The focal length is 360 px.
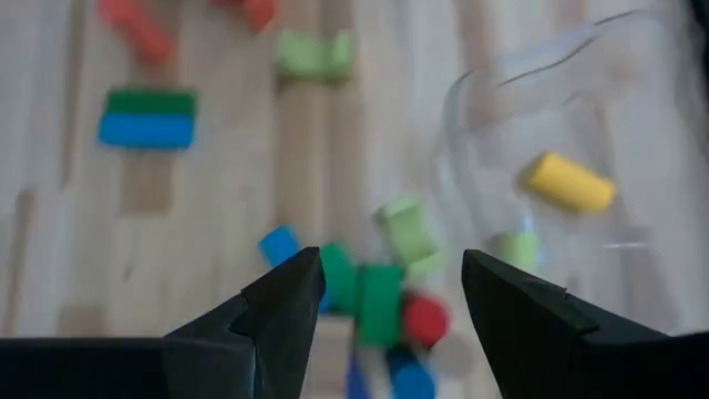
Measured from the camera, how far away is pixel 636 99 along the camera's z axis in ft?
1.109

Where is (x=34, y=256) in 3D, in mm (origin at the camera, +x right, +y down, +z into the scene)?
(-278, 47, 300)

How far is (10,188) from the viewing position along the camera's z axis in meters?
0.309

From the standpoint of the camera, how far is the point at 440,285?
30.4cm

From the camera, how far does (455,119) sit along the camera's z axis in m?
0.331

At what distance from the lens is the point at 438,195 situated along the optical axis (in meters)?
0.318

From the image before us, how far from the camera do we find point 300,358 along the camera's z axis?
0.085 metres

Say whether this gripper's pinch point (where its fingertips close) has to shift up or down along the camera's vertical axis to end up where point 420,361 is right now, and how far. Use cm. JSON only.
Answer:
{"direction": "down", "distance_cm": 9.0}

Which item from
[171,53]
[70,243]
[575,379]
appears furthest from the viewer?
[171,53]

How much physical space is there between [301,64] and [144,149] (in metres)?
0.160

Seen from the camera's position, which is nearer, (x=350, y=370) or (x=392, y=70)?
(x=350, y=370)

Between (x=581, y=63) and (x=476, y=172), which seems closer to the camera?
(x=476, y=172)

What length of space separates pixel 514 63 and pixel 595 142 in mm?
106

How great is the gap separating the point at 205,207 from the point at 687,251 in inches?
16.83

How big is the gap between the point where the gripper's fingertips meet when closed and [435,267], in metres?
0.180

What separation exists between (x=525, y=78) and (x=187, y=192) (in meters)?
0.330

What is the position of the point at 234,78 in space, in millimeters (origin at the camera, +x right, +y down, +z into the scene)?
(-119, -115, 332)

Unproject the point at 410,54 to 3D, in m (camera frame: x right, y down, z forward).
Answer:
(0.047, -0.140, 0.340)

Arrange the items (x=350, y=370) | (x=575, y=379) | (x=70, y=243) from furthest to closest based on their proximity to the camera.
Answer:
(x=70, y=243), (x=350, y=370), (x=575, y=379)

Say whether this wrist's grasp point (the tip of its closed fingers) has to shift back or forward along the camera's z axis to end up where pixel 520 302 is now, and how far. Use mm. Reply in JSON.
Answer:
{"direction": "back", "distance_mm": 35}

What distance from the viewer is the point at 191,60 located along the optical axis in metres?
0.334

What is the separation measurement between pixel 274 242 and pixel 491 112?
0.750ft

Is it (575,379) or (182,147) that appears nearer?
(575,379)

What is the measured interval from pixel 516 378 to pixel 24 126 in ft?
1.407

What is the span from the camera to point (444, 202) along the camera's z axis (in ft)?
1.039

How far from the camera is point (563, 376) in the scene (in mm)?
62

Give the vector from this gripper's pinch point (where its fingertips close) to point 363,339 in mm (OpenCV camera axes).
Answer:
(-9, 85, 159)
